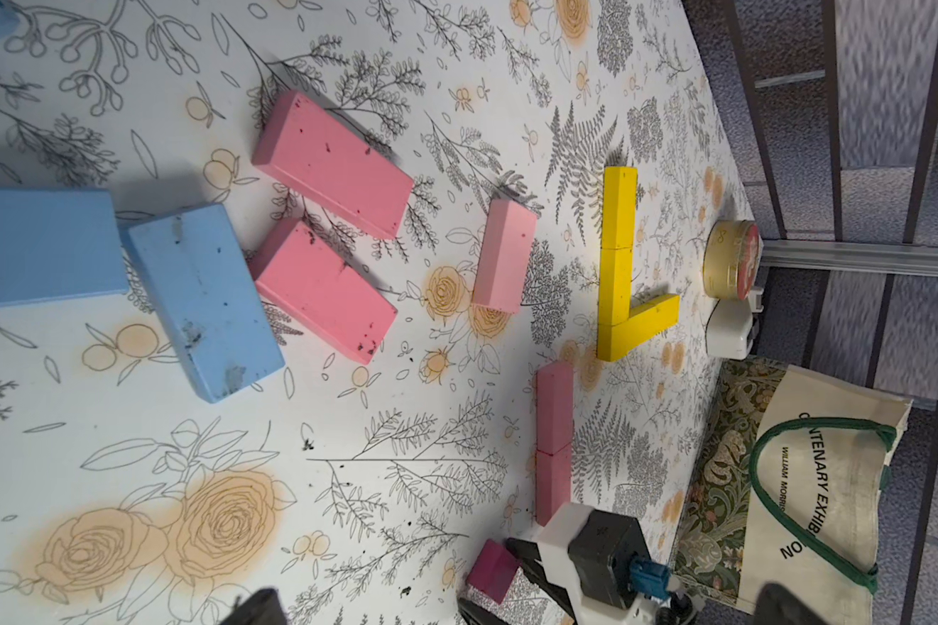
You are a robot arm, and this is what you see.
### The pink brick seen at (508, 237) stays put; if you carried the blue brick seen at (186, 252) there, would you move it right or left across the image? Return JSON.
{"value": "right"}

### Answer farther or closer: relative to the camera, which way must the pink brick seen at (508, 237) move to reach the pink block seen at (309, 151)? Return JSON.
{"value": "closer"}

### Which side is the pink block seen at (309, 151) on compared to the pink brick seen at (508, 237) in the image, right or left? Return JSON.
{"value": "left"}

### Camera-relative depth: does the blue brick seen at (186, 252) move closer or farther to get to the pink brick seen at (508, 237)? Return JSON.
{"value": "farther"}

### in the photo, does the pink block seen at (309, 151) have to go down or up to get to the blue brick seen at (186, 252)? Return JSON.
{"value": "down"}

